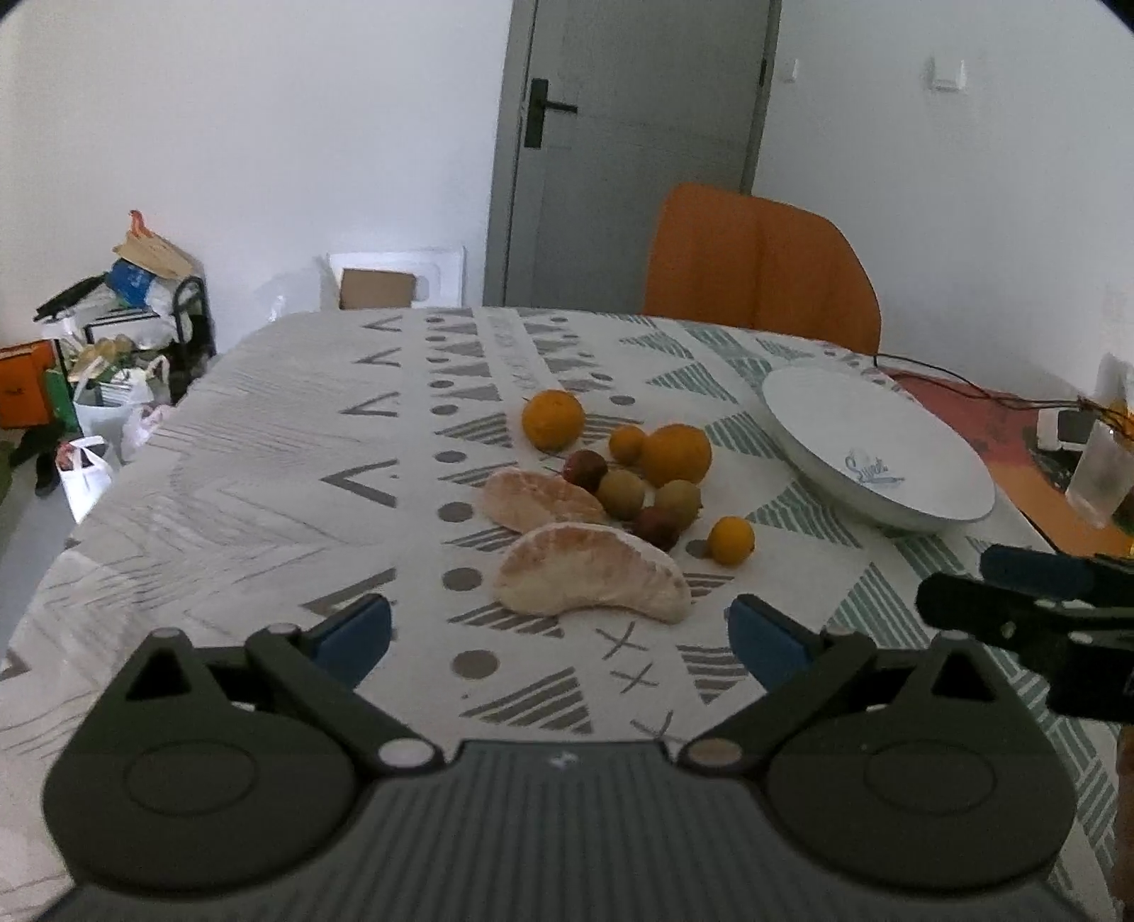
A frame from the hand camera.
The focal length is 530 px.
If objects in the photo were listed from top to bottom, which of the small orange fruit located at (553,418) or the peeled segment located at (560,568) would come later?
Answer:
the peeled segment
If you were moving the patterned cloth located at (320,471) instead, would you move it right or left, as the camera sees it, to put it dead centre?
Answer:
right
